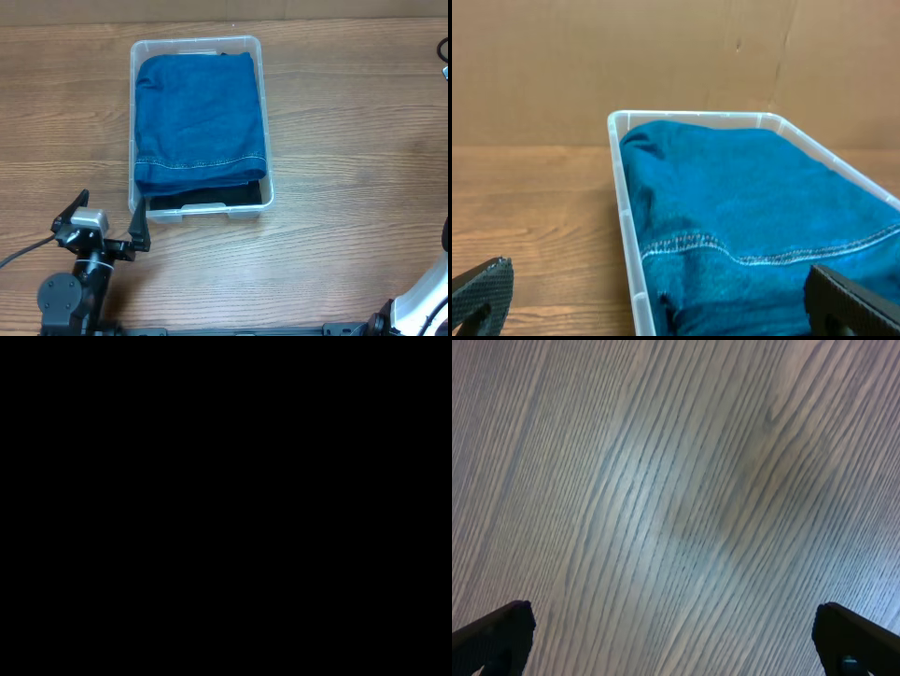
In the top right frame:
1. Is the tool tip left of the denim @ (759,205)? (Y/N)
Y
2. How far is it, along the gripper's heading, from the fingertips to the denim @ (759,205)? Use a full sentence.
Projected onto the approach axis, the distance from the fingertips to the denim @ (759,205) comes to 7.0 inches.
